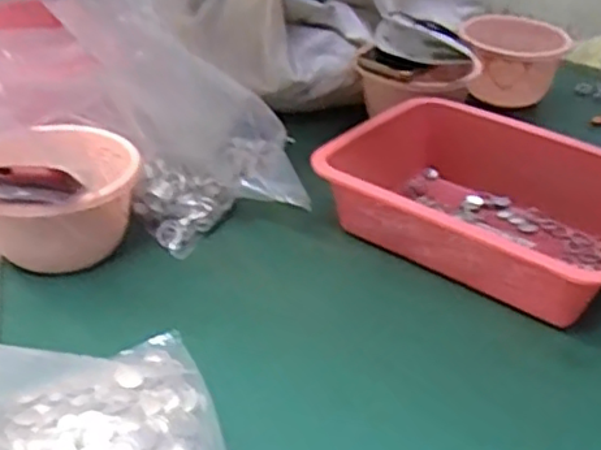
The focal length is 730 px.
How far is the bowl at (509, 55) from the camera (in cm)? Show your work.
Edge pixels: (464, 40), (572, 40)
Real size ≈ 14.6 cm
Size in pixels = 572 - 464 = 108 px
Depth = focal length × real size / size in pixels = 730 × 14.6 / 108 = 98.7 cm
